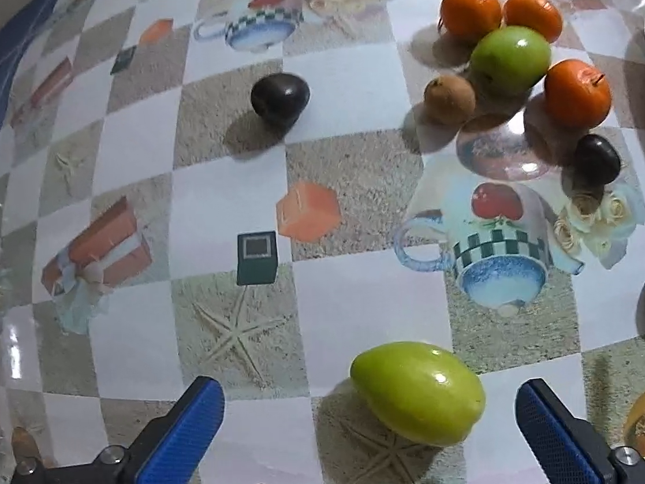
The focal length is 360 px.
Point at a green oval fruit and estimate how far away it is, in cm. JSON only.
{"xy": [414, 386], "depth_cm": 12.0}
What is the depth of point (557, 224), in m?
0.16
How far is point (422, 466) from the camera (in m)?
0.15
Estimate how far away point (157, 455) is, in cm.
6.4
